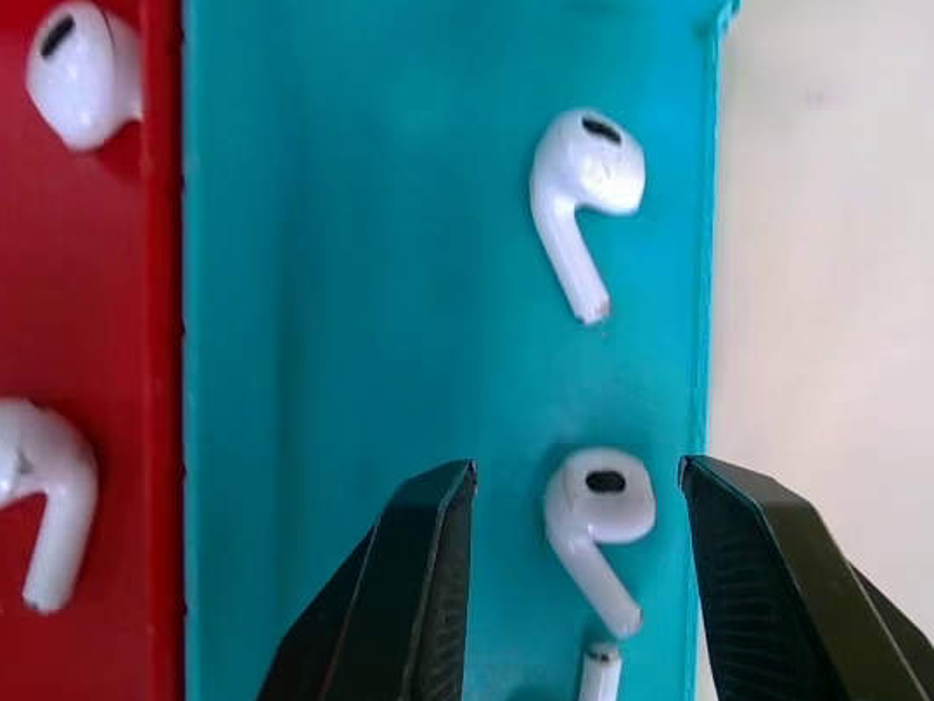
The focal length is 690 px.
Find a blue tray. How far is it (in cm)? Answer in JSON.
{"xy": [383, 329], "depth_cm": 12.1}
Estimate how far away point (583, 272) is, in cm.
12.1
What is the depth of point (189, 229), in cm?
9.2
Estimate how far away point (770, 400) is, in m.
0.139
